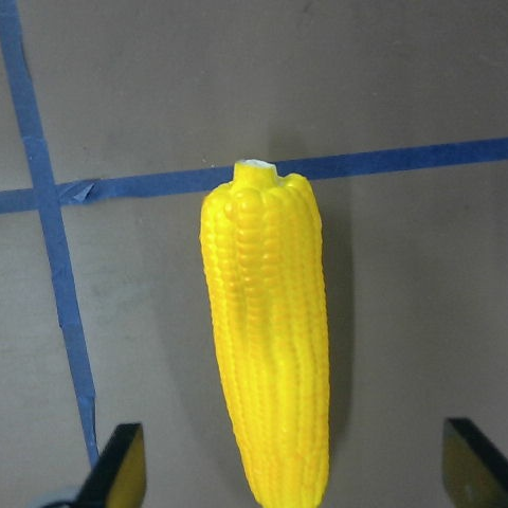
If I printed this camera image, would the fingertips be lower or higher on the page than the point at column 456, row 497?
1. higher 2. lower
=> 1. higher
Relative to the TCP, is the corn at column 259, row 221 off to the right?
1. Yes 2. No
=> 2. No
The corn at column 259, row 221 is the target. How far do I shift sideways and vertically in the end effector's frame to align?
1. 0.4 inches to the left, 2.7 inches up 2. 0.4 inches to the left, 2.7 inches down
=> 1. 0.4 inches to the left, 2.7 inches up
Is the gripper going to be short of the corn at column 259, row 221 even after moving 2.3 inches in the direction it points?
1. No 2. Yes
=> 1. No
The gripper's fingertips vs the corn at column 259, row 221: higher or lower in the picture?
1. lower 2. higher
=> 1. lower
